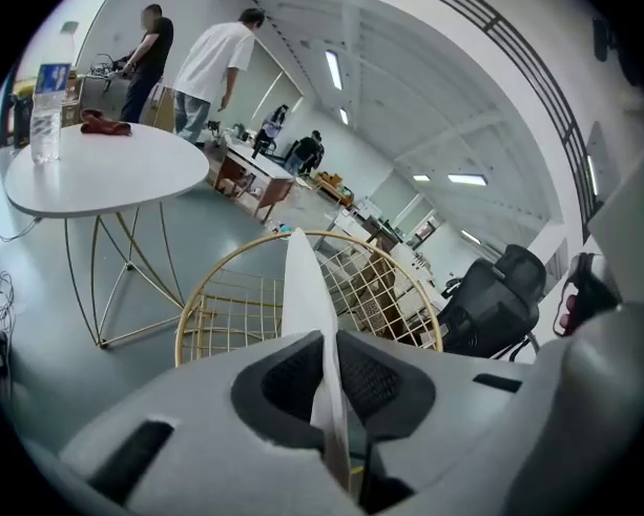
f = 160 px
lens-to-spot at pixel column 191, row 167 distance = 0.26 m
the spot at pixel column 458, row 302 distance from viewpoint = 0.71 m
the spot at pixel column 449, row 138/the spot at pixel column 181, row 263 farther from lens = The spot at pixel column 449, row 138
